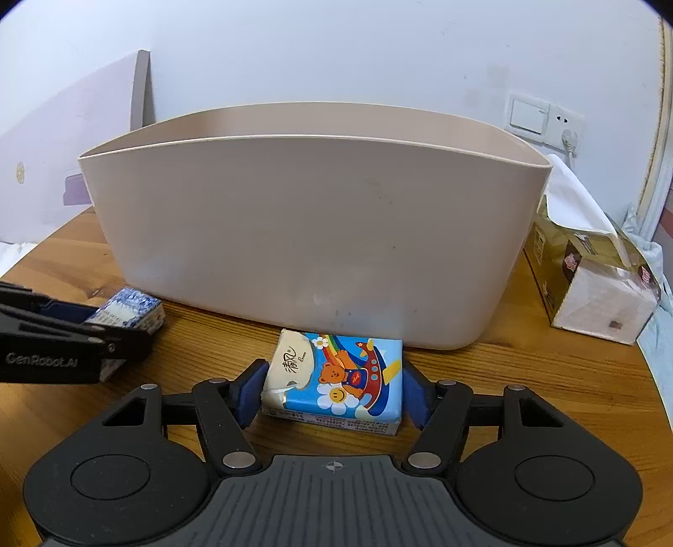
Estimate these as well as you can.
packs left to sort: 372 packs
Q1. Say the depth of pixel column 291, row 144. Tell me briefly.
A1. Somewhere near 105 millimeters.

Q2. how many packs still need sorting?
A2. there are 372 packs left to sort.

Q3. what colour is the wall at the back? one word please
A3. white

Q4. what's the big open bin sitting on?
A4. a wooden table

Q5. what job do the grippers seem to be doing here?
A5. handling small packs by a bin

Q6. I want the one farther from the camera, the cartoon-bear tissue pack at pixel column 337, row 381 or the floral pack at pixel column 131, row 312. Answer in a sentence.
A6. My answer is the floral pack.

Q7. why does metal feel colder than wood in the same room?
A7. metal conducts heat away from your hand faster than wood does.

